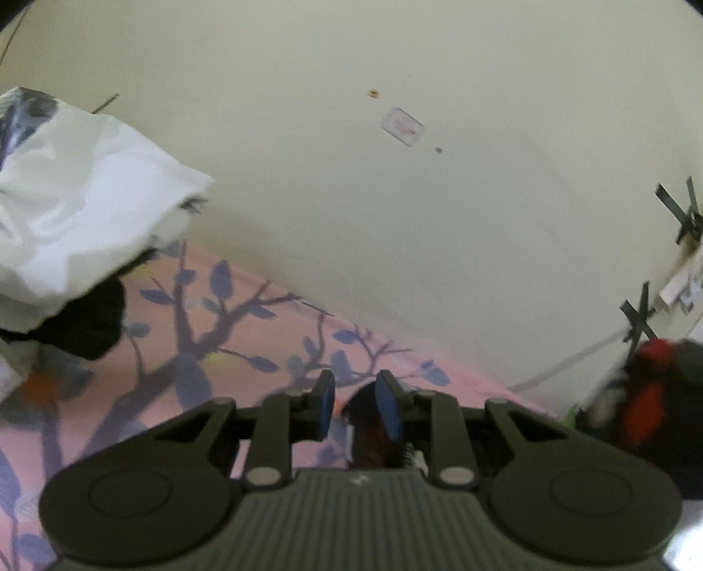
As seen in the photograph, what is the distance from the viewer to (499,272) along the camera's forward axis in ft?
1.145

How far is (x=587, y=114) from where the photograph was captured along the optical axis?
239 millimetres

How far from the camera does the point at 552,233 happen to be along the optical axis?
32.2cm

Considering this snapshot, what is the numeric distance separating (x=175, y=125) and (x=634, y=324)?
69.2cm

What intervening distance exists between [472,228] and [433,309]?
0.105m

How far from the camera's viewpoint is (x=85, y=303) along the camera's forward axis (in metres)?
0.137

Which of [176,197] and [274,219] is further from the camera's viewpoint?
[274,219]

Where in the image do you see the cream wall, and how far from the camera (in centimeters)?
[395, 197], 30.1 centimeters

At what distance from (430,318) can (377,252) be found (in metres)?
0.107

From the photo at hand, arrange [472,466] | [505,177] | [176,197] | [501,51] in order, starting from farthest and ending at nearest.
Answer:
[505,177] > [501,51] > [176,197] > [472,466]

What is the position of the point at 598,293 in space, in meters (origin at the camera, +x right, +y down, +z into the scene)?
(0.336, -0.007, 0.367)

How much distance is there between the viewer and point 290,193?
29.4 centimetres

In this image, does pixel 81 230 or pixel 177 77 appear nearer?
pixel 81 230

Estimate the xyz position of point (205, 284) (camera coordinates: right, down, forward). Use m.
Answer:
(-0.145, -0.013, 0.286)

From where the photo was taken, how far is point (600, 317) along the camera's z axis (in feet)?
1.280

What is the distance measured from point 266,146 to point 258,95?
0.051m

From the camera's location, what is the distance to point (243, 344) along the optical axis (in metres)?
0.261

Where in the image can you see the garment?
[650,404]

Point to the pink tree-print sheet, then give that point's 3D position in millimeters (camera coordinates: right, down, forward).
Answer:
[245,334], at (-98, 31, 271)

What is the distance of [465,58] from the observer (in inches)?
9.04
